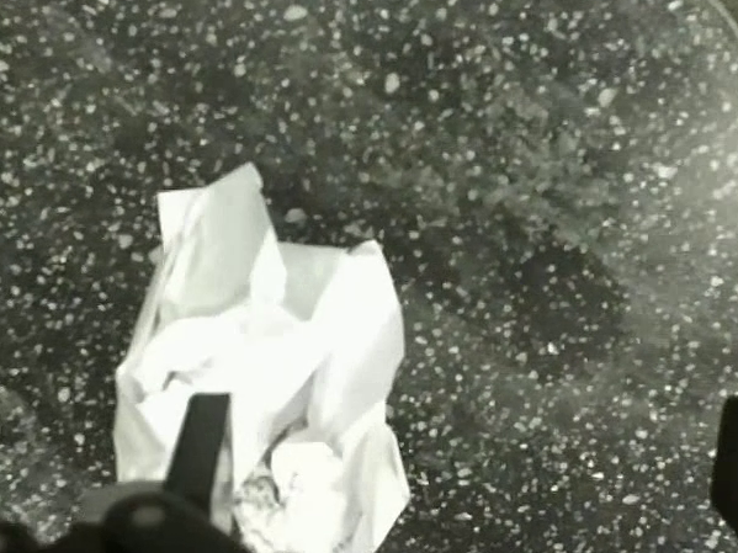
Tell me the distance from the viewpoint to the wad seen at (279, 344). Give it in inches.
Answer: 6.9 in.
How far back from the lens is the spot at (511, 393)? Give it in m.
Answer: 0.241 m.
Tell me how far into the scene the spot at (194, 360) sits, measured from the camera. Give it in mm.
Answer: 172 mm.
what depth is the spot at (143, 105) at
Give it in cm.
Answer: 21.8 cm.
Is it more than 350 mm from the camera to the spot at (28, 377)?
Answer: Nope.
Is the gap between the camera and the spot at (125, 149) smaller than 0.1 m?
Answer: Nope.
